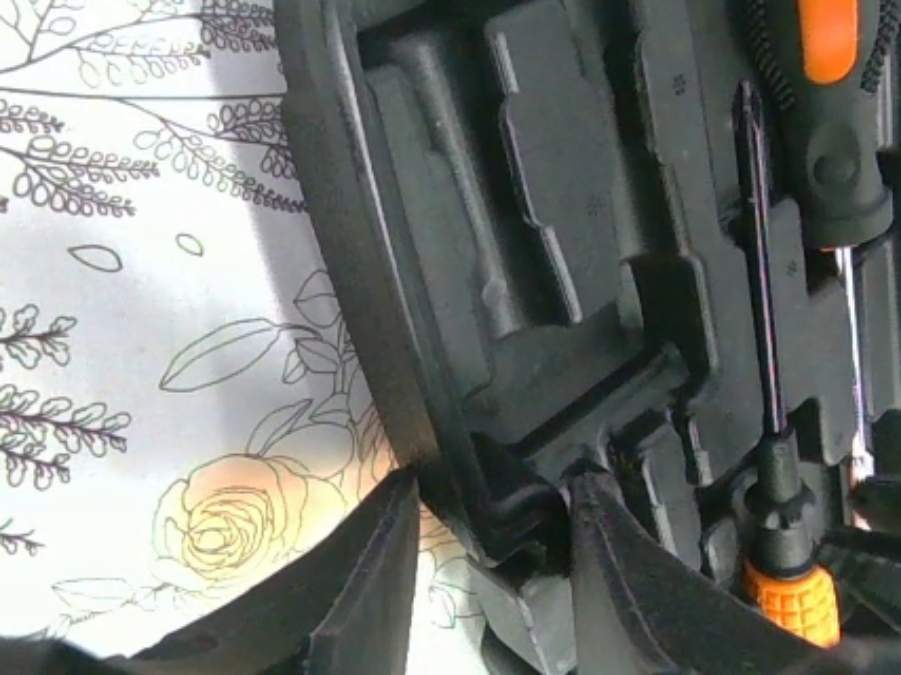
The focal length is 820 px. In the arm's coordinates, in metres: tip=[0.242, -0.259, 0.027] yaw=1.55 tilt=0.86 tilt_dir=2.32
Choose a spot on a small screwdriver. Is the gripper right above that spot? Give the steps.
Small screwdriver: at (790, 587)
Spot straight below the gripper: (491, 489)
Offset right in the image ≈ 0.085 m
Offset up in the image ≈ -0.048 m
Image right, in the arm's axes = (cos(yaw), sin(yaw)) = (cos(1.55), sin(1.55)) = (0.021, 1.000)
Image up, in the arm's axes = (-sin(yaw), cos(yaw)) = (-1.000, 0.021)
Move = offset right * image right + offset up * image up = 0.085 * (0.021, 1.000) + (-0.048) * (-1.000, 0.021) = (0.050, 0.084) m
Goal = tip + move = (0.242, -0.259) + (0.050, 0.084) = (0.292, -0.175) m
Distance to move = sqrt(0.050^2 + 0.084^2) = 0.098 m
Lined up (within 0.02 m)? 0.098 >= 0.02, so no
